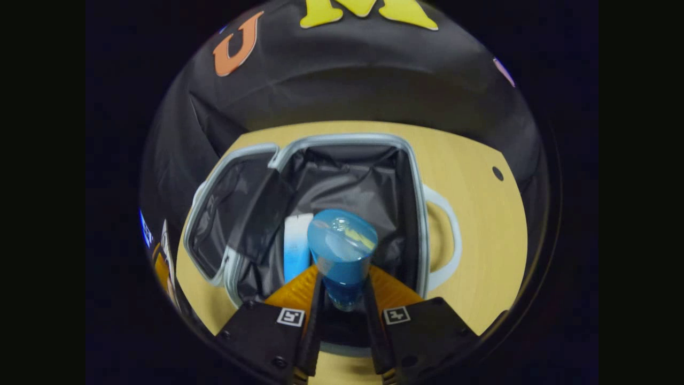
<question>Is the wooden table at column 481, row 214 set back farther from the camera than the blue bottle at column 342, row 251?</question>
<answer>Yes.</answer>
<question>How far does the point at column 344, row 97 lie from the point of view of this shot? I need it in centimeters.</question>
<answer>Close to 42.8 cm.</answer>
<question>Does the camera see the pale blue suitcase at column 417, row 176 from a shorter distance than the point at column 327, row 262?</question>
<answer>No.</answer>
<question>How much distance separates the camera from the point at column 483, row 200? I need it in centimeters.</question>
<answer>28.2 cm, roughly.</answer>
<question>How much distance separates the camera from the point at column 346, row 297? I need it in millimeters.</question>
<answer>I'd estimate 117 mm.</answer>
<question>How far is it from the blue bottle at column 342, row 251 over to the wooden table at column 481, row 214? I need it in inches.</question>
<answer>Around 13.2 in, point to point.</answer>
